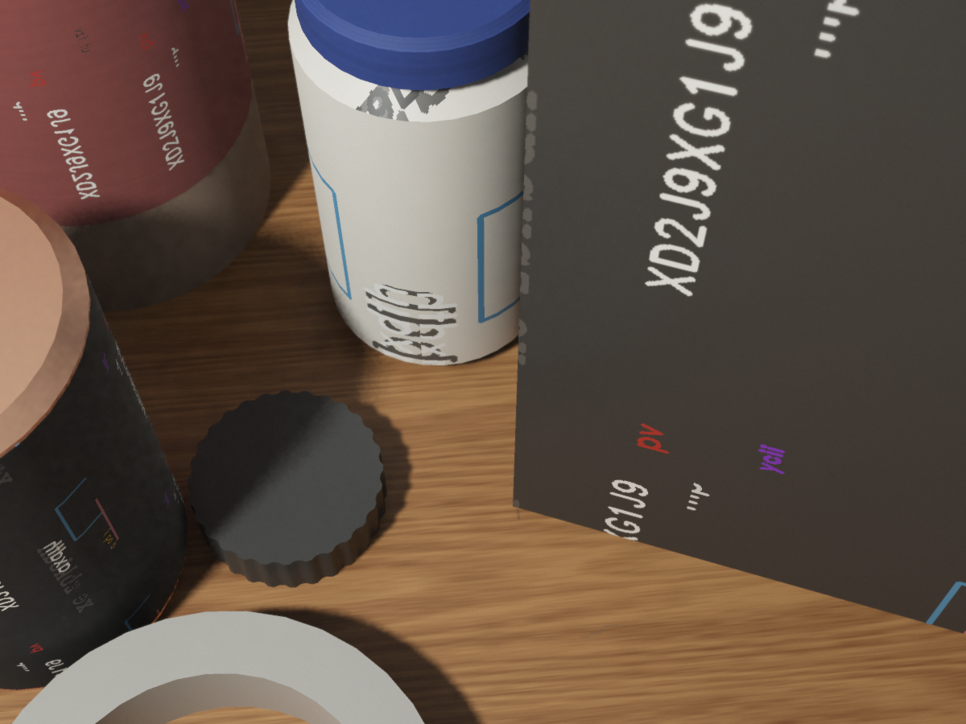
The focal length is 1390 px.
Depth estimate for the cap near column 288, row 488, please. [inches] 13.7 inches
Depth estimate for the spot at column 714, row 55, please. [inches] 8.1 inches
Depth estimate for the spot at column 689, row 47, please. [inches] 8.1 inches
